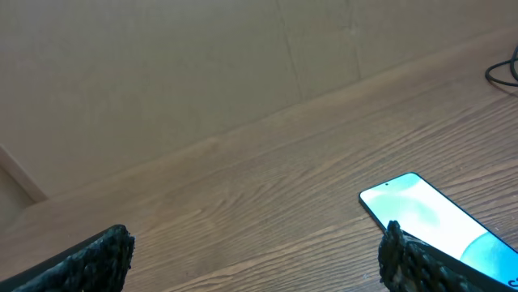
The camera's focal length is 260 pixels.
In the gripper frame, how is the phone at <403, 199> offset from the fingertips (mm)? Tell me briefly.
It's 159 millimetres right, 108 millimetres down and 163 millimetres forward.

